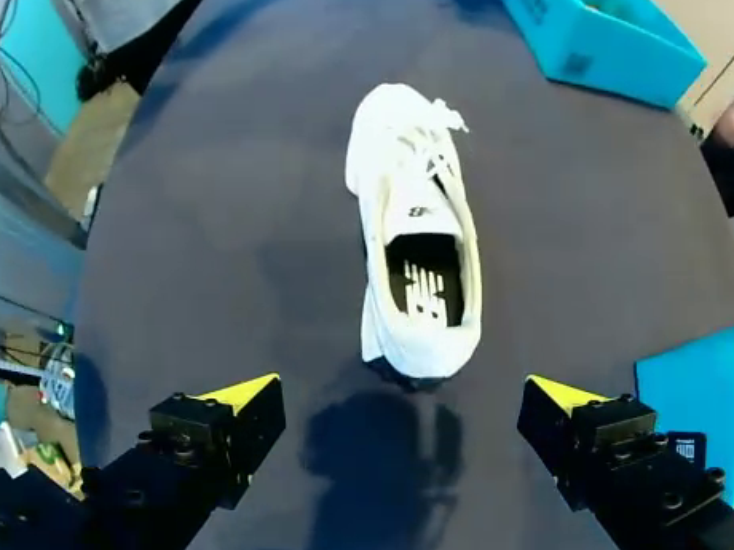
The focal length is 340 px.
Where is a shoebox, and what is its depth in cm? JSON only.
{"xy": [595, 34], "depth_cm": 32.6}
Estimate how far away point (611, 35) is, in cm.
32.2
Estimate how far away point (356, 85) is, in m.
0.387
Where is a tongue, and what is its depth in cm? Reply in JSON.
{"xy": [418, 209], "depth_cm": 22.1}
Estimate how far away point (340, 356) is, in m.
0.277
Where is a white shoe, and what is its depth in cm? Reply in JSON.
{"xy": [422, 298], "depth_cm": 26.3}
